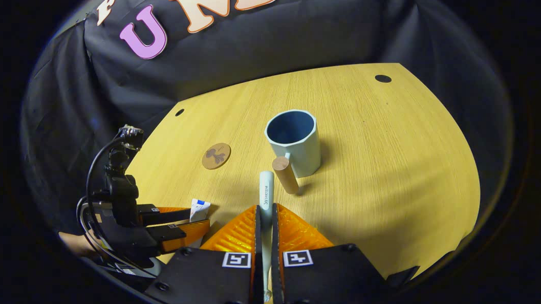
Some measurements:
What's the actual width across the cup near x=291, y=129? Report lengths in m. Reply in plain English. Edge to edge, the cup near x=291, y=129 spans 0.068 meters.
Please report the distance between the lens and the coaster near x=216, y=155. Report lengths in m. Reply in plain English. Along the camera's viewing axis, the coaster near x=216, y=155 is 0.395 meters out.
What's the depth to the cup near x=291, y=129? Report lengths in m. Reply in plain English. The distance between the lens and the cup near x=291, y=129 is 0.284 meters.
